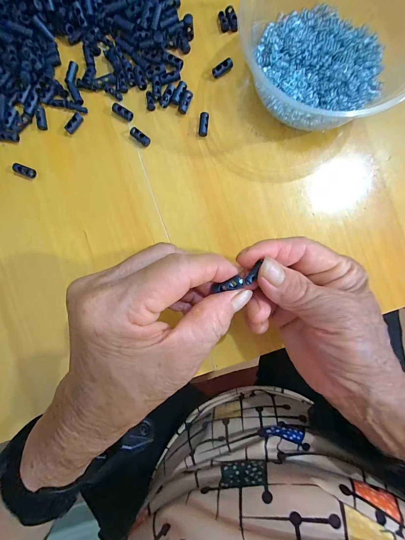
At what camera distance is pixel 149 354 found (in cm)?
12.8

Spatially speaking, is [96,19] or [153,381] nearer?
[153,381]

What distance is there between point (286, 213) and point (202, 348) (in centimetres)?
15.0

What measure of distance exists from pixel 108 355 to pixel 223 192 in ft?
0.555

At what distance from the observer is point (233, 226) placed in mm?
232

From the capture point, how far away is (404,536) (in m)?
0.175

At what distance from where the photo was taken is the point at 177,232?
0.232m

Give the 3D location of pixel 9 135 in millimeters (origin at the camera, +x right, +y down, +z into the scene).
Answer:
(-173, -120, 233)

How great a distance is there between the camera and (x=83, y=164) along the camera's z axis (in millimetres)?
237

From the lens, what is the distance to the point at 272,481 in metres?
0.197

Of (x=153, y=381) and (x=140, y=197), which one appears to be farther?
(x=140, y=197)

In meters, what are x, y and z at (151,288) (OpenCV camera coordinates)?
(-0.024, 0.008, 0.120)

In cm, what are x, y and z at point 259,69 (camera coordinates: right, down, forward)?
(4.6, -16.2, 21.0)

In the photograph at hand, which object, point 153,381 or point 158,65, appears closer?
point 153,381

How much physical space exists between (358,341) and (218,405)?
20.3 centimetres

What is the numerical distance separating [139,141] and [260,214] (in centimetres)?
12.7

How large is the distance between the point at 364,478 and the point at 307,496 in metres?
0.069

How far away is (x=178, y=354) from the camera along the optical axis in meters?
0.132

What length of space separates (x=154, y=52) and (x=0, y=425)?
0.365 m

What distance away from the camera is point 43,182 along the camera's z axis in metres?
0.238

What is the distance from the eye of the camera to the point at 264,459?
0.732 feet
